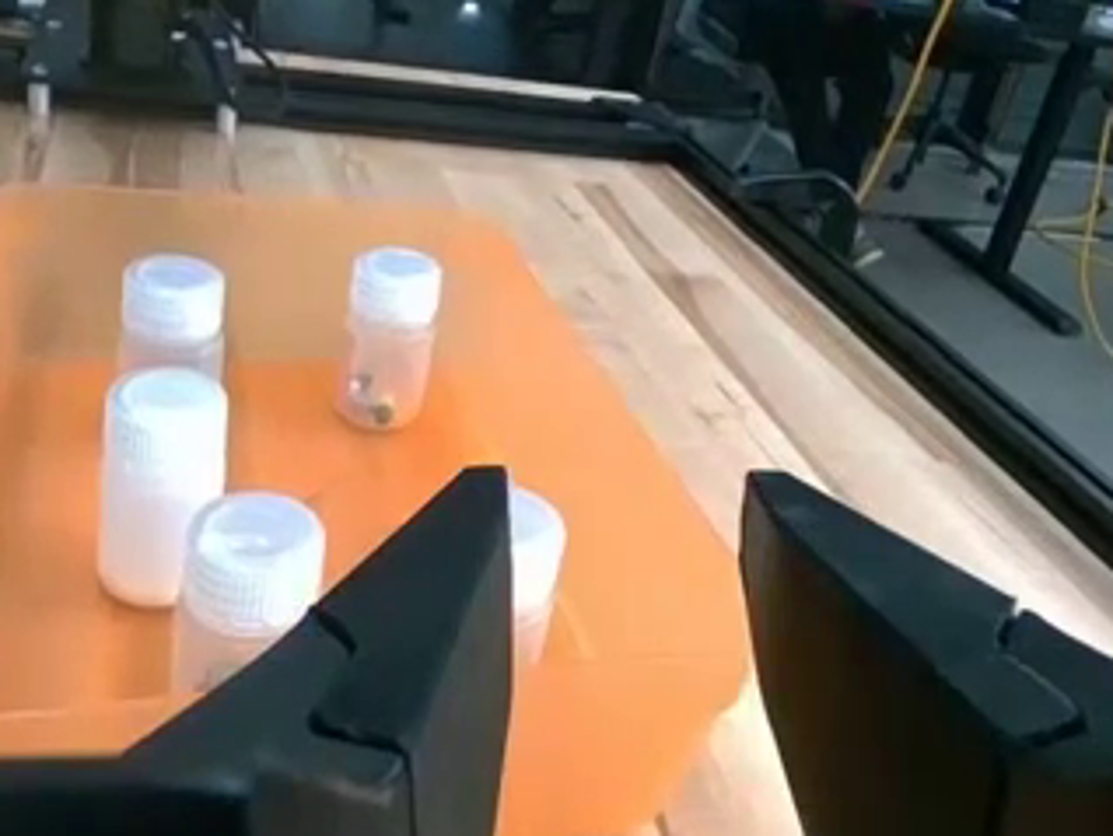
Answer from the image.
Measured in 3D, the distance from the cap at pixel (x=260, y=540) to the pill bottle at pixel (x=393, y=274) is sixteen centimetres.
Looking at the cap at pixel (x=260, y=540) and the pill bottle at pixel (x=393, y=274), what sits nearer the lens is the cap.
Width-wise, the cap at pixel (x=260, y=540) comes in at three centimetres.
